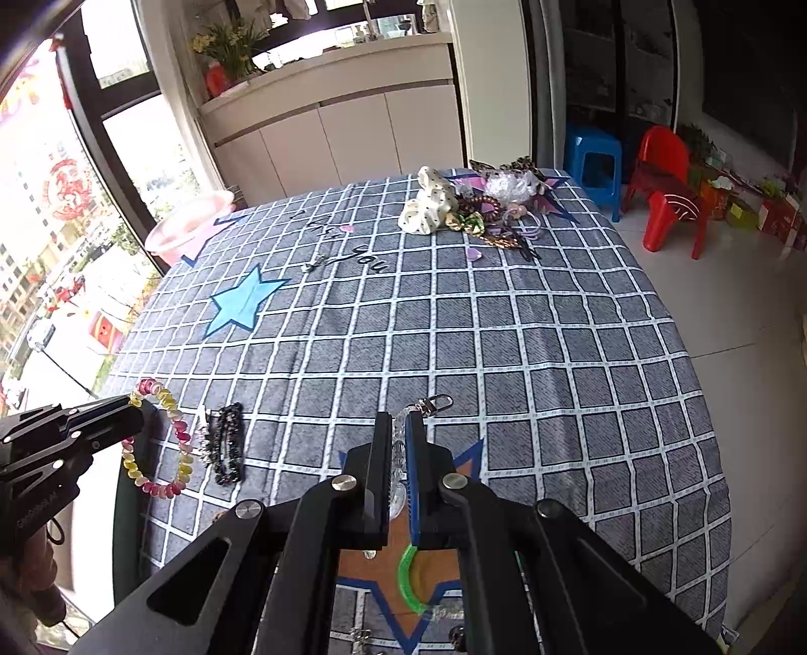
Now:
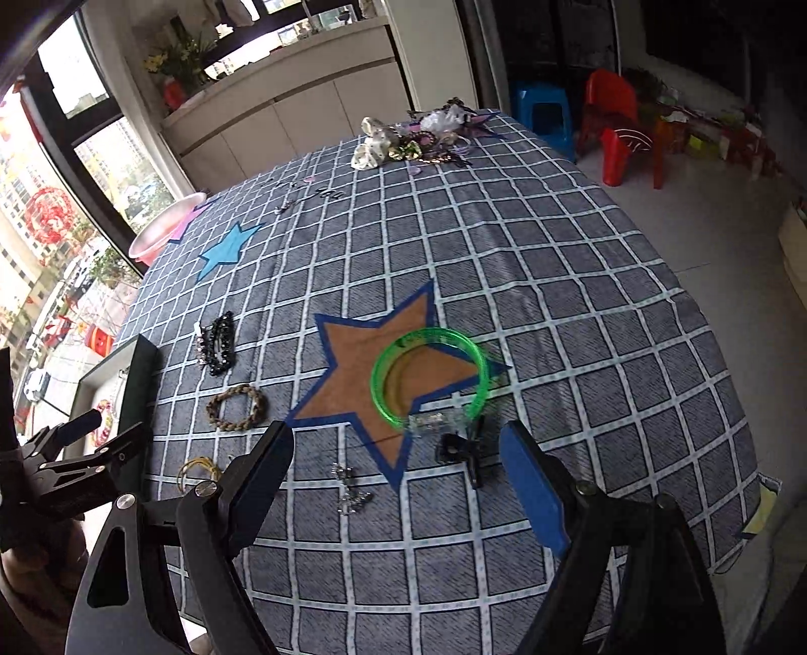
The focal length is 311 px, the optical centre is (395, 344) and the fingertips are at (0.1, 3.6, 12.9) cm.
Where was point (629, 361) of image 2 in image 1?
[648, 560]
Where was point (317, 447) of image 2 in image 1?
[335, 604]
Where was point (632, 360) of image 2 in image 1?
[651, 559]
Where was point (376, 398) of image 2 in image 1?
[401, 577]
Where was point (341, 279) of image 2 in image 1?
[374, 409]
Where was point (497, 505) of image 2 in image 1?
out of view
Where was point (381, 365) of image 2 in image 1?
[412, 549]
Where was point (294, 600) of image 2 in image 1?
out of view
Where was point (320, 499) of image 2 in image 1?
[333, 646]
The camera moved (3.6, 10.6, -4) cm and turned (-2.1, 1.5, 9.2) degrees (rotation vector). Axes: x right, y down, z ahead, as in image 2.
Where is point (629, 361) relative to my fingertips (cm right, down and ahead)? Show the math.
In image 1: (648, 560)
Lens distortion: too large to triangulate
Depth: about 17.1 cm
Right of the camera: about 16.3 cm
Down from the camera: about 1.2 cm
Offset = (right, down, depth) - fingertips = (16.3, 1.2, 17.1) - (0.1, 3.6, 12.9) = (16.2, -2.4, 4.2) cm
Between the fingers? no
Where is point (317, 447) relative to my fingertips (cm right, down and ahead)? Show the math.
In image 1: (335, 604)
Lens distortion: too large to triangulate
Depth: about 19.8 cm
Right of the camera: about -5.3 cm
Down from the camera: about 7.0 cm
Offset = (right, down, depth) - fingertips = (-5.3, 7.0, 19.8) - (0.1, 3.6, 12.9) = (-5.4, 3.4, 6.9) cm
Between the fingers? no
